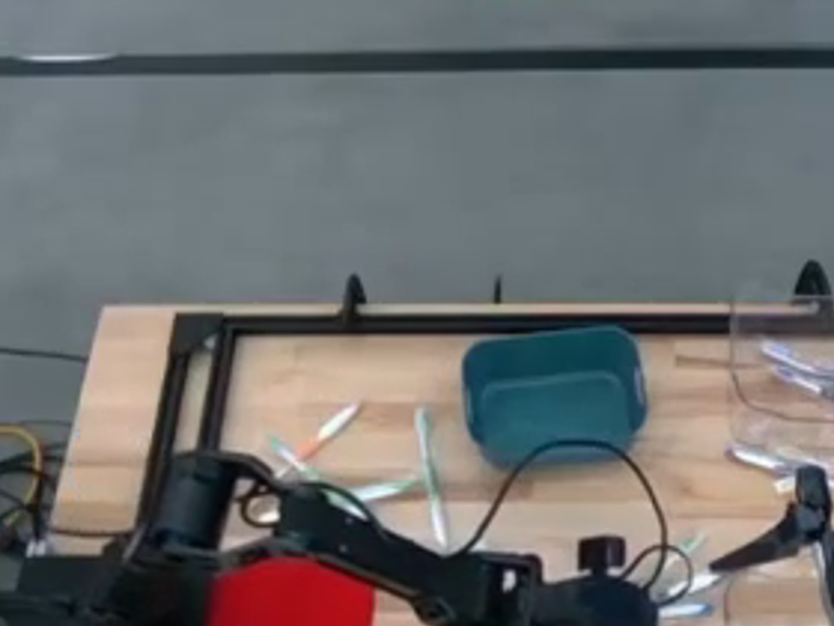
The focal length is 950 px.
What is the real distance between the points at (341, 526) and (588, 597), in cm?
21.9
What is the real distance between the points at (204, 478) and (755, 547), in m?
0.416
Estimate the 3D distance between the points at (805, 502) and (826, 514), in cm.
2.7
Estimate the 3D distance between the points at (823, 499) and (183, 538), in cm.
47.2
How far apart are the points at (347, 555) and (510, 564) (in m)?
0.172
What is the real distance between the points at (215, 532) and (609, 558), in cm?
38.9
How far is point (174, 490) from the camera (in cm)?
70.1
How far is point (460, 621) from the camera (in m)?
0.820
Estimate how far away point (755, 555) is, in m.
0.720
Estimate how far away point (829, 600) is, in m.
0.695
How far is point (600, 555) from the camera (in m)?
0.951
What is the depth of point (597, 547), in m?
0.956
